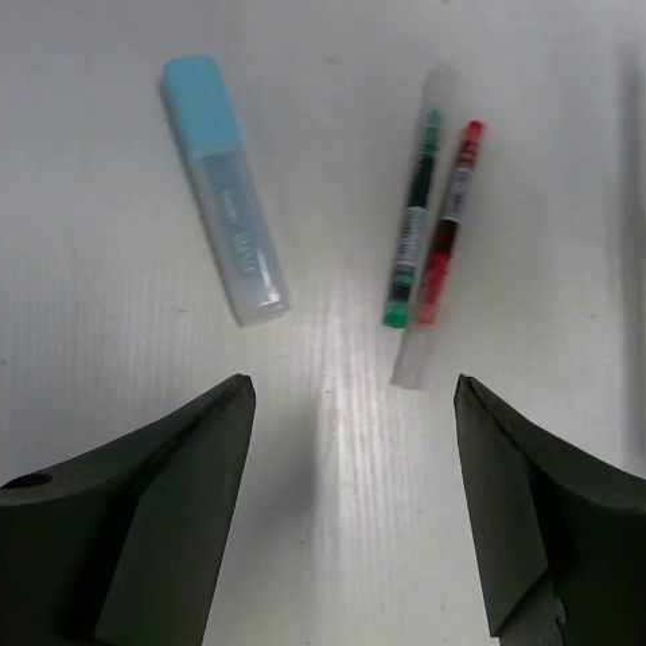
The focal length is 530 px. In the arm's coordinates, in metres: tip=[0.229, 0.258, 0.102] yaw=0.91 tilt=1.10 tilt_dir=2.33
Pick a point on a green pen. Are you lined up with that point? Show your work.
Green pen: pixel (412, 222)
Spot straight below the gripper: (303, 403)
Error right in the image ~ 0.047 m
Error up in the image ~ 0.087 m
Image right, in the arm's axes = (cos(yaw), sin(yaw)) = (cos(0.91), sin(0.91)) = (0.614, 0.790)
Image up, in the arm's axes = (-sin(yaw), cos(yaw)) = (-0.790, 0.614)
Move = error right * image right + error up * image up = 0.047 * (0.614, 0.790) + 0.087 * (-0.790, 0.614) = (-0.040, 0.091) m
Goal = tip + move = (0.229, 0.258) + (-0.040, 0.091) = (0.189, 0.349) m
Length of the move = sqrt((-0.040)**2 + 0.091**2) = 0.099 m
Lined up (within 0.02 m)? 0.099 >= 0.02, so no
